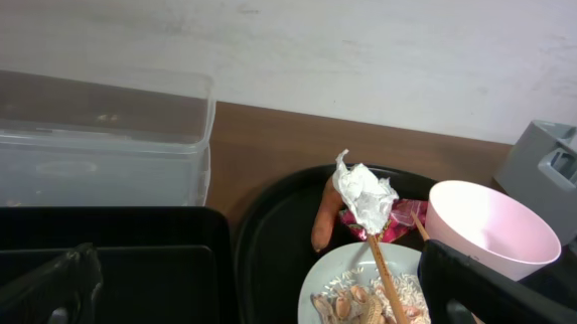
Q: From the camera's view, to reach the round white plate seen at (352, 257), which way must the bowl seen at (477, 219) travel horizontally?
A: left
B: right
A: A: left
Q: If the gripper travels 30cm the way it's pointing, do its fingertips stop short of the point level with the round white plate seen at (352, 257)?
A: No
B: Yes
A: A: No
